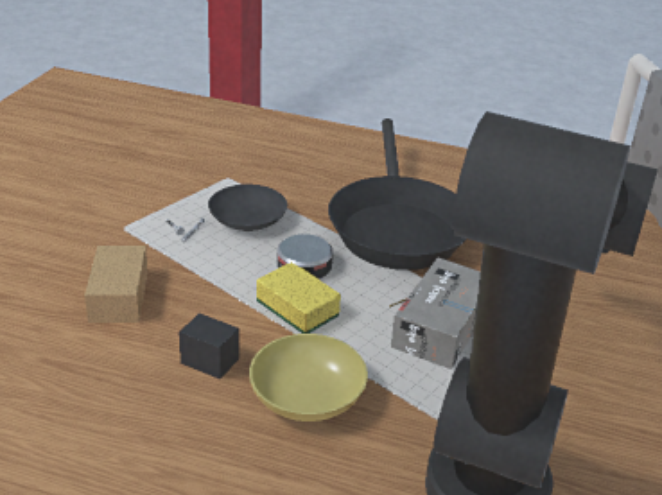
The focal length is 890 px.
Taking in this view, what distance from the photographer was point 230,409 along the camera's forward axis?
1.121 meters

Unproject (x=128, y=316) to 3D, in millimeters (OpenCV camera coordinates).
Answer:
(-278, 95, 1243)

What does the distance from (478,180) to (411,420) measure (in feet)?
1.655

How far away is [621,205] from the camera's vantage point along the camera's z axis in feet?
3.086

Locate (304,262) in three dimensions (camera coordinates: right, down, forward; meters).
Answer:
(-0.039, 0.023, 1.325)

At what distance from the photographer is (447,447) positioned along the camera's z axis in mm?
947

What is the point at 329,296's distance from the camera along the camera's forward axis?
1.251 metres

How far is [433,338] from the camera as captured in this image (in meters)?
1.183

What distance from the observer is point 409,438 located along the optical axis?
109.3cm

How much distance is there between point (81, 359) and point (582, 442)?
65.2 centimetres

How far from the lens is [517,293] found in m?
0.763

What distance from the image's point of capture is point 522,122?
0.713 meters

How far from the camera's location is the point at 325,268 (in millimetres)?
1344

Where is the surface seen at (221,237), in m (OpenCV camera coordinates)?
(-0.174, -0.016, 1.431)
